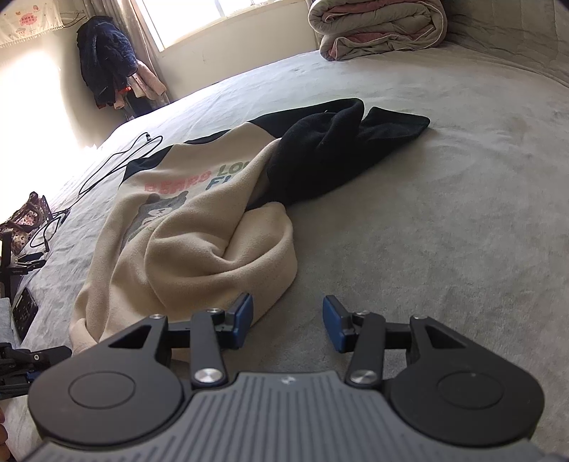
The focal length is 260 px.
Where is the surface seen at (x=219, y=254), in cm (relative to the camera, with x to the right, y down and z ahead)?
(-4.7, 1.3, 18.4)

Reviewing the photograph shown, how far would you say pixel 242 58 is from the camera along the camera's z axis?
6.389ft

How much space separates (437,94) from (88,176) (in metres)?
1.158

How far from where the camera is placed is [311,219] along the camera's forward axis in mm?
223

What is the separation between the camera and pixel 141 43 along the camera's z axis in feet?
5.497

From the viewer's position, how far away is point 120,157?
0.755 meters

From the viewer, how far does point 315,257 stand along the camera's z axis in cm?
19.1

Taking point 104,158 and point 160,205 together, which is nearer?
point 160,205

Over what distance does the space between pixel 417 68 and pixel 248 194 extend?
1.791 ft

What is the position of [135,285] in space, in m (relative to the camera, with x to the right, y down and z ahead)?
(-0.123, 0.040, 0.189)

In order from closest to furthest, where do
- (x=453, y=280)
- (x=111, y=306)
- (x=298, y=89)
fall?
(x=453, y=280) → (x=111, y=306) → (x=298, y=89)

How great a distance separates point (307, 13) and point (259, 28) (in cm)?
43.4

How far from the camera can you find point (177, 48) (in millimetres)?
1841

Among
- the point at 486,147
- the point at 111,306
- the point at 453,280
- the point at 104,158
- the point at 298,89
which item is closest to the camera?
the point at 453,280

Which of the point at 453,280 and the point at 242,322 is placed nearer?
the point at 242,322

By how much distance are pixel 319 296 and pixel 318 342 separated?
1.26 inches

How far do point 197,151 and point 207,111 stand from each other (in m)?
0.420

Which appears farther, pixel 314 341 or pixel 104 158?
pixel 104 158

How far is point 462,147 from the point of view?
22.9cm

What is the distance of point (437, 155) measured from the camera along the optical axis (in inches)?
9.13

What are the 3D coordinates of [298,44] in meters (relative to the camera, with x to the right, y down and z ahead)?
(0.108, -1.657, 1.844)

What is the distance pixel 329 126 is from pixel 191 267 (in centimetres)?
19.4

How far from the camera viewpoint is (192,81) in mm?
2076
